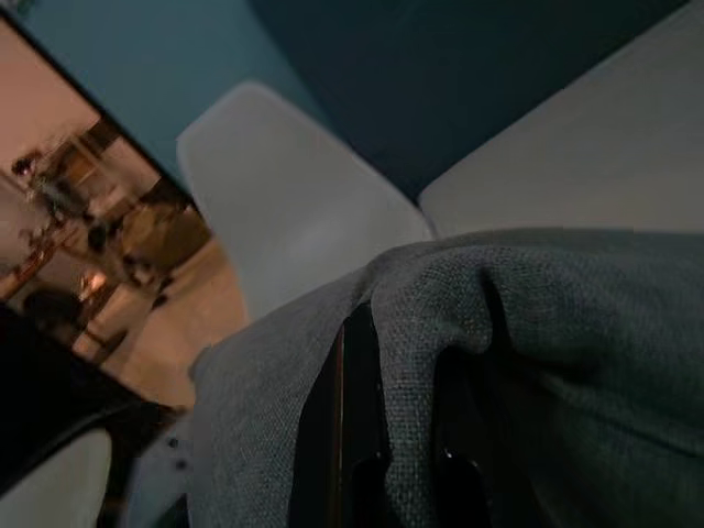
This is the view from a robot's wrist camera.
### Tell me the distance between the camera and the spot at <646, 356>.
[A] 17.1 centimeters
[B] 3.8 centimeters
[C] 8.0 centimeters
[C] 8.0 centimeters

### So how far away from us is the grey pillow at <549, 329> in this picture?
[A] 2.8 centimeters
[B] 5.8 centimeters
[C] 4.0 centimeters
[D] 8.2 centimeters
[D] 8.2 centimeters

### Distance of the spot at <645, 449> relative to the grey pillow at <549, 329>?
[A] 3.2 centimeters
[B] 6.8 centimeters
[A] 3.2 centimeters

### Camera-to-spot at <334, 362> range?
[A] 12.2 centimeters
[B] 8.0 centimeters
[B] 8.0 centimeters

